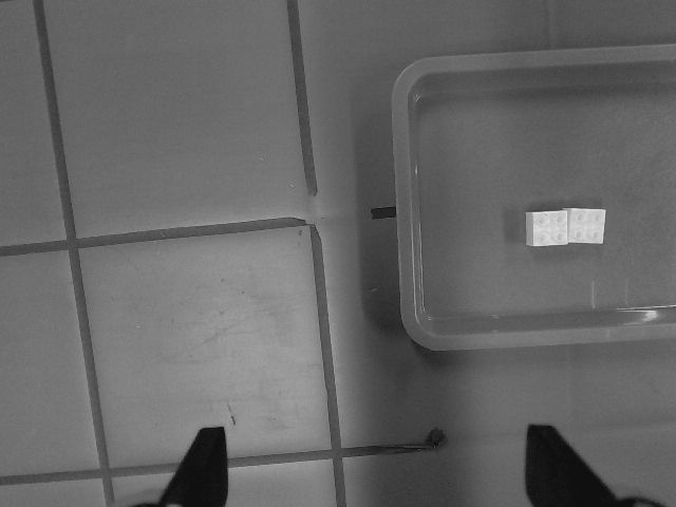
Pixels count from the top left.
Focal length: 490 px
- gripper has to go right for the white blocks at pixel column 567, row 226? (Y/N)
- Y
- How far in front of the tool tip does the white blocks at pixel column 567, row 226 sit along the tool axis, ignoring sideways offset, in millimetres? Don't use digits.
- three hundred two millimetres
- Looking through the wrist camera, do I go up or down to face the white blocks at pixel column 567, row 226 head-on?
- up
